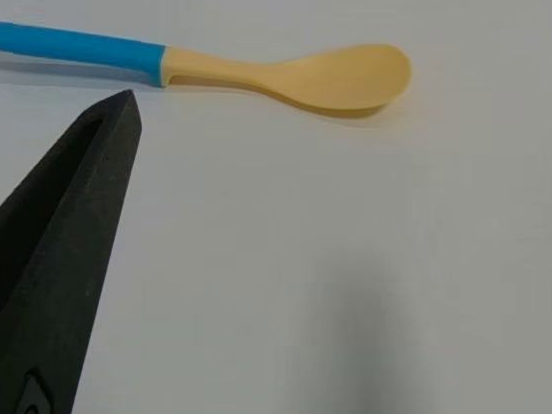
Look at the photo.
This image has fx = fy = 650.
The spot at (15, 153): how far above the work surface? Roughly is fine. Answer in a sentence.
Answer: Its height is 0.00 m.
